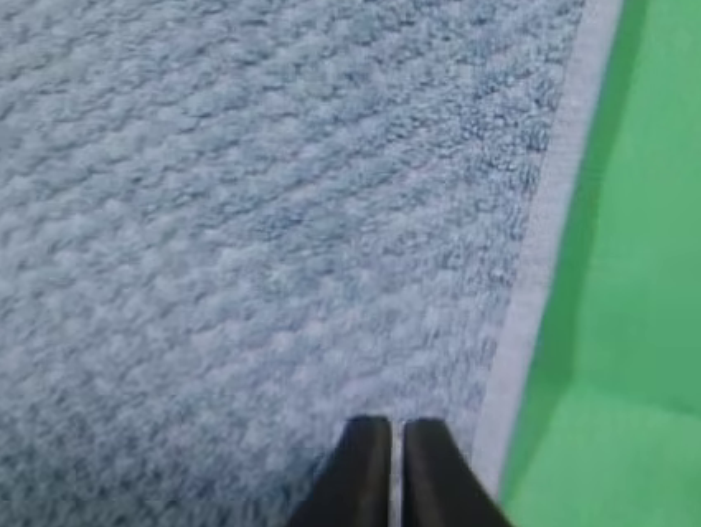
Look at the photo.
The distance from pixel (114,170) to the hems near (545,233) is 8.4 cm.
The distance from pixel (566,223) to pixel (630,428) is 4.0 cm.
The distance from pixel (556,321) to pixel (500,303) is 1.2 cm.
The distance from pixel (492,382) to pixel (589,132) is 5.0 cm.
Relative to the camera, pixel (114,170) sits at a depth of 19.8 cm.
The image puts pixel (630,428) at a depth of 18.8 cm.
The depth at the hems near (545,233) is 18.6 cm.
